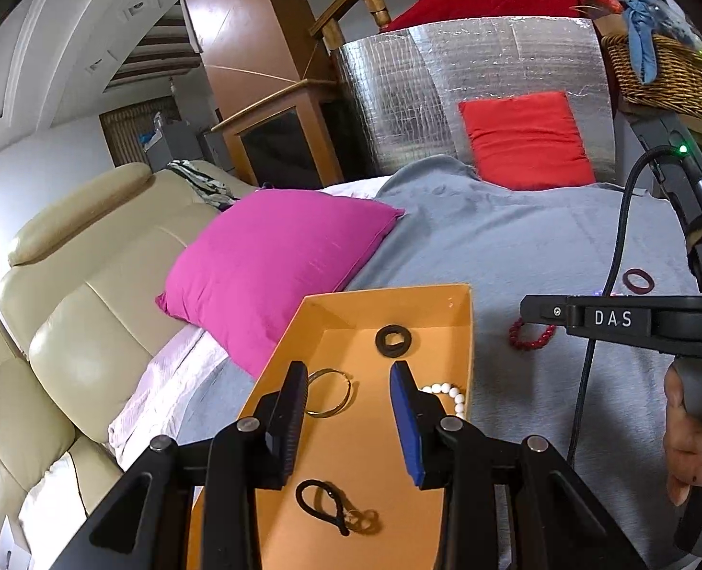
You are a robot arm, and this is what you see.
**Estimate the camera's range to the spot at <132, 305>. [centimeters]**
Roughly 48.0 centimeters.

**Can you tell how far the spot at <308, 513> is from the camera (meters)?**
Close to 0.192 meters.

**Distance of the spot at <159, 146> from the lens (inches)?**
The camera is 129.3 inches from the spot at <159, 146>.

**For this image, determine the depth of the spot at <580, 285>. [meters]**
Approximately 0.303 meters.

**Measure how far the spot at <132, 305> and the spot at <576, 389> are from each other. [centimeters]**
~71.4 centimeters

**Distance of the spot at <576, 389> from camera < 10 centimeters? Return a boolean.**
False

